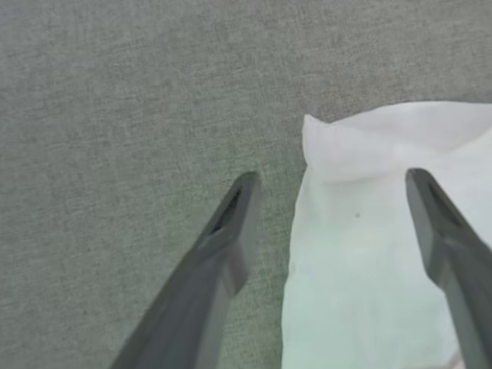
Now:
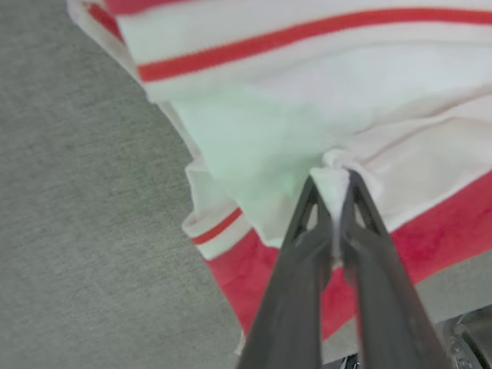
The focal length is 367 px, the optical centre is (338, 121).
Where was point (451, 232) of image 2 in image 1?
out of view
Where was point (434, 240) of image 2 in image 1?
out of view
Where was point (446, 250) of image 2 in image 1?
out of view
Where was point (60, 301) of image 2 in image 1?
out of view
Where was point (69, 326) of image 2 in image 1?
out of view
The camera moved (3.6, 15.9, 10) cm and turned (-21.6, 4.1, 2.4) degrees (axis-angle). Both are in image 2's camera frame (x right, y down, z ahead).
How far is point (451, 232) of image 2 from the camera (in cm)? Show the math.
Same point in image 1: out of view, so can't triangulate
Depth ≈ 15.3 cm
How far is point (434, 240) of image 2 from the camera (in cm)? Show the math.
Same point in image 1: out of view, so can't triangulate
Depth ≈ 15.3 cm
